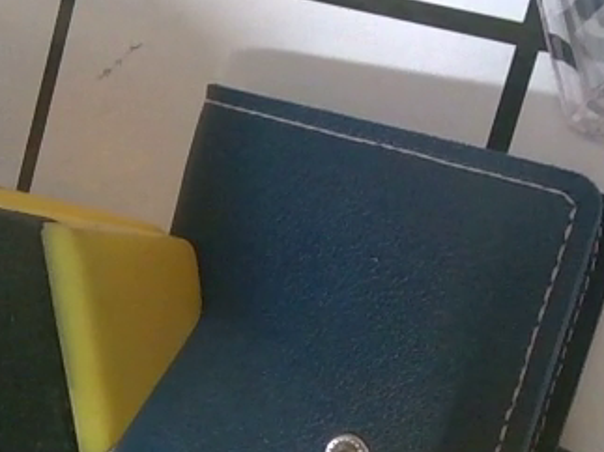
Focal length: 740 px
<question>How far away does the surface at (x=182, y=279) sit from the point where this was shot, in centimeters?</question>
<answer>Close to 12.7 cm.</answer>
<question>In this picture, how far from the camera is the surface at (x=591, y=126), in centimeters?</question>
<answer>Looks like 11.6 cm.</answer>
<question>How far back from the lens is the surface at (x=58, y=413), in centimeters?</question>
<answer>It's roughly 10.5 cm from the lens.</answer>
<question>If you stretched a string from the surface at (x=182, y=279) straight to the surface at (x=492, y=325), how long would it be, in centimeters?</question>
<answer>Looks like 5.3 cm.</answer>
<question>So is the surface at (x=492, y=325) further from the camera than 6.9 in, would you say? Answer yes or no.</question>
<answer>no</answer>
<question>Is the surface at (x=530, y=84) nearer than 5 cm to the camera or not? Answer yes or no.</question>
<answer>no</answer>
